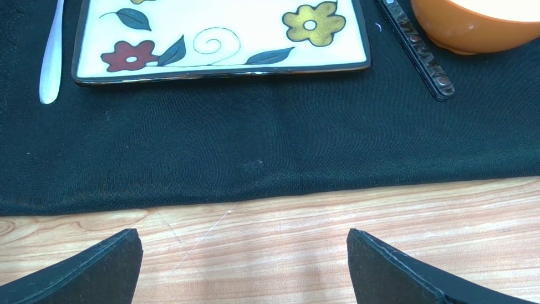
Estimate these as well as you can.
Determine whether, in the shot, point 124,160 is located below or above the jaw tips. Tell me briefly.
In the shot, point 124,160 is above the jaw tips.
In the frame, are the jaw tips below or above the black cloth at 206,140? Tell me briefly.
The jaw tips appear below the black cloth at 206,140 in the frame.
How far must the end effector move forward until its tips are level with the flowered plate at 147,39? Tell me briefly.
Approx. 185 mm.
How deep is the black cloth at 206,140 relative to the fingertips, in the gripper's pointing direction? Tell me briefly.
98 mm forward.
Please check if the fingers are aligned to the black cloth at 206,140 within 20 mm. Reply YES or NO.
NO.
